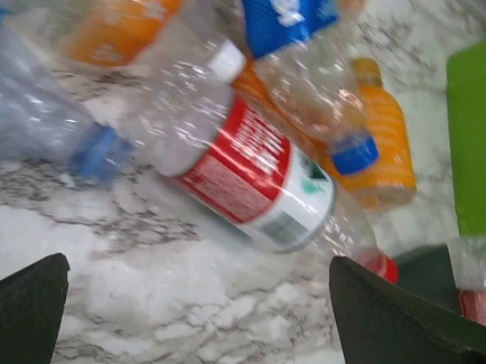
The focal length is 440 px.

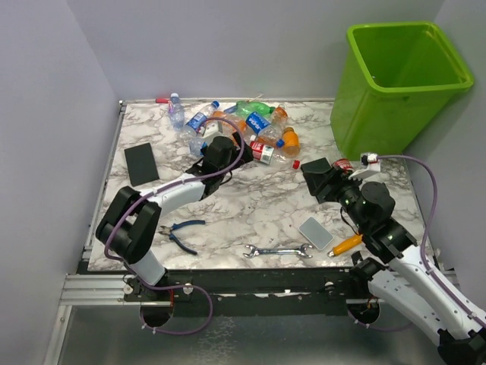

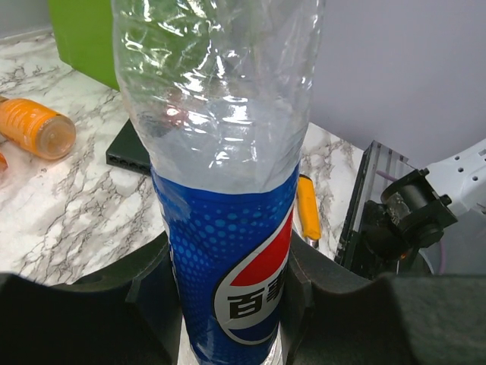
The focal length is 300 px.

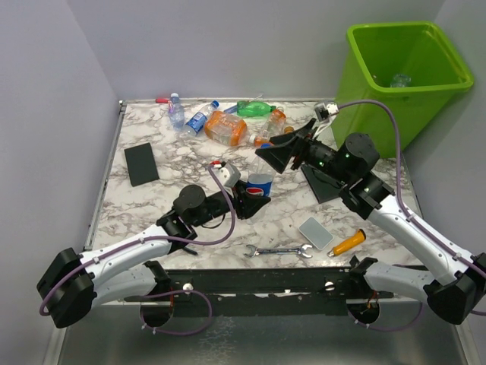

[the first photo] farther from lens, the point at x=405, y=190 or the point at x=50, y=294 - the point at x=405, y=190
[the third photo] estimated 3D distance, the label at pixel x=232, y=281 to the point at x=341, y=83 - 65.8cm
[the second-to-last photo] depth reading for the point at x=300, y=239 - 11.0cm
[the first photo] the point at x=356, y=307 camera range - 12.0cm
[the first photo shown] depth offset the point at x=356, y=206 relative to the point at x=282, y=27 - 4.3cm
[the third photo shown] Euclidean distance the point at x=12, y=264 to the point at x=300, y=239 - 34.9cm
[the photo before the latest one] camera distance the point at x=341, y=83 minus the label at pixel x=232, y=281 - 56.8cm
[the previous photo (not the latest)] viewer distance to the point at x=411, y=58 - 57.1cm
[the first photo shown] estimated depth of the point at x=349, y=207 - 29.3cm
